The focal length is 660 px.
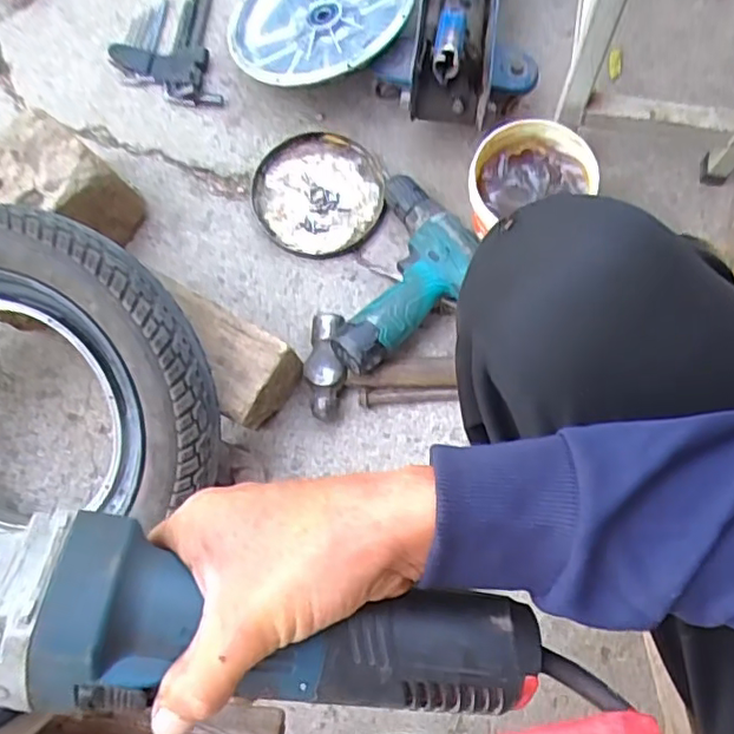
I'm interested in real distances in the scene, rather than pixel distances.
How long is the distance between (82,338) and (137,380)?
66 mm

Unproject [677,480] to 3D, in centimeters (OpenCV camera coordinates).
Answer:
(13.3, 4.9, 26.8)

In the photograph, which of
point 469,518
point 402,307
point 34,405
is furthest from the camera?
point 34,405

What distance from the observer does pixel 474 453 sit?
0.920 feet

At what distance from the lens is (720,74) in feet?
2.569

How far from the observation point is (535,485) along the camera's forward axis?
25.7 centimetres

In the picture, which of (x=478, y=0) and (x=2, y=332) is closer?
(x=478, y=0)

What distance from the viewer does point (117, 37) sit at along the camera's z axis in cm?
82.5

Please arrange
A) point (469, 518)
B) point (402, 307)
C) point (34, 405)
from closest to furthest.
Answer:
point (469, 518)
point (402, 307)
point (34, 405)

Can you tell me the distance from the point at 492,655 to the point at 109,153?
70.4 centimetres

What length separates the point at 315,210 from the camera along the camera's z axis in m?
0.758

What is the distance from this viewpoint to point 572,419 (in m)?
0.293

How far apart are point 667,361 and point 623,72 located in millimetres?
637

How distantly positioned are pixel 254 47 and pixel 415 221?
0.278 m

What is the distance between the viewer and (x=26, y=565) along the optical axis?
0.254 meters

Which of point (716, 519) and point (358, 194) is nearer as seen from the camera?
point (716, 519)

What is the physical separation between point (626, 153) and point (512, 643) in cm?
62.6

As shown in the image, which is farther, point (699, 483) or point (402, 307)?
point (402, 307)

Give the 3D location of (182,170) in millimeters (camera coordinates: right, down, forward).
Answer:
(-200, -214, 783)

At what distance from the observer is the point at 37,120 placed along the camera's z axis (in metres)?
0.688

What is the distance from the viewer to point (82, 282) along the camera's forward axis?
0.564m

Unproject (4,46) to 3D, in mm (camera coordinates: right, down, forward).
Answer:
(-408, -361, 843)

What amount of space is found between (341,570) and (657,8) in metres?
0.835
